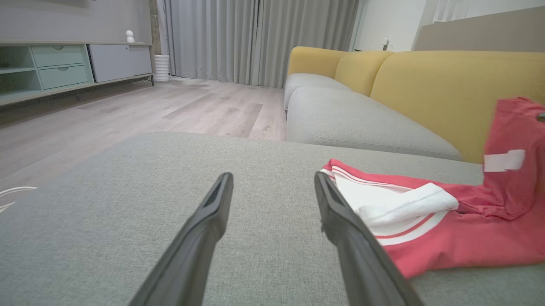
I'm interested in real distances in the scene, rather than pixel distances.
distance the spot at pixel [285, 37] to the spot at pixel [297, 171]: 357 centimeters
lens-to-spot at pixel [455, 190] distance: 28 centimeters
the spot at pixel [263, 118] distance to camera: 188 centimeters
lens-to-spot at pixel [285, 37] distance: 329 centimeters
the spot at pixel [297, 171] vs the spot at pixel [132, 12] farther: The spot at pixel [132, 12]
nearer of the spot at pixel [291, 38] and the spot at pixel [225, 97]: The spot at pixel [225, 97]
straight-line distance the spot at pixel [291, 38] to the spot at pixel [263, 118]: 216 centimeters
